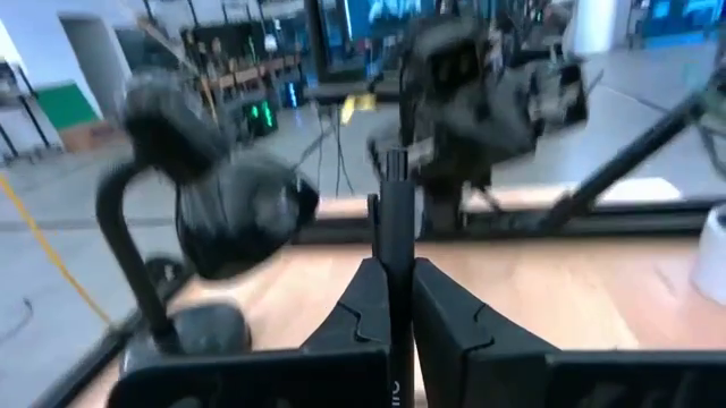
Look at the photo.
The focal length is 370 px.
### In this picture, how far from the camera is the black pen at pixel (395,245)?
0.3 ft

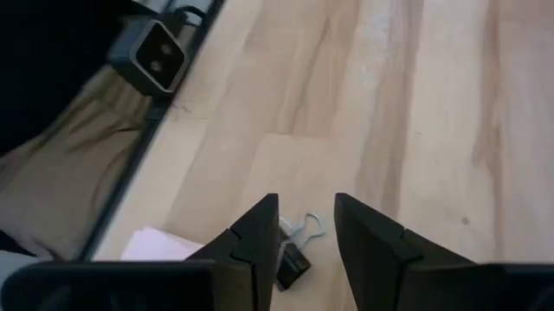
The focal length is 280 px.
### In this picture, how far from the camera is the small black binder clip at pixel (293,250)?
0.5 ft

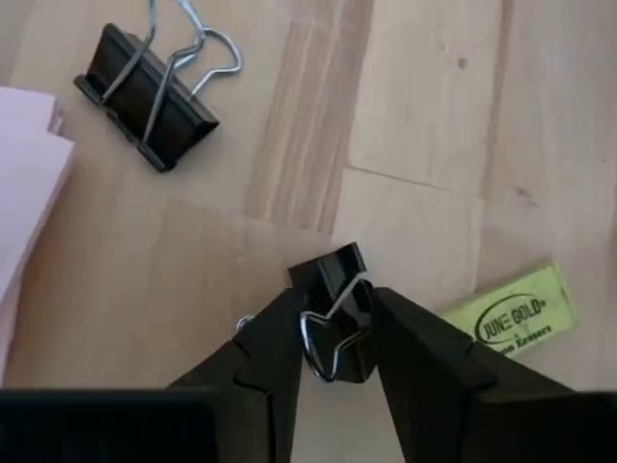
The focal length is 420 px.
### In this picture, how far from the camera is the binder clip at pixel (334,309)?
0.4 ft

